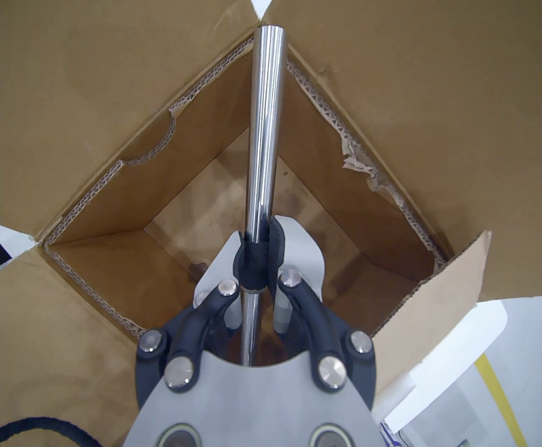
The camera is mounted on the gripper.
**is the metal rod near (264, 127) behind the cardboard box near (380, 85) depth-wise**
No.

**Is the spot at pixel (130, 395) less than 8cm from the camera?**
No.

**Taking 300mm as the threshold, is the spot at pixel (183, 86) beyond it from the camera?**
No.

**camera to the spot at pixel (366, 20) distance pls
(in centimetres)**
11.2

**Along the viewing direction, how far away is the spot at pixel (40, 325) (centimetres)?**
12.4

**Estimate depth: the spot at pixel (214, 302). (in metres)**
0.079

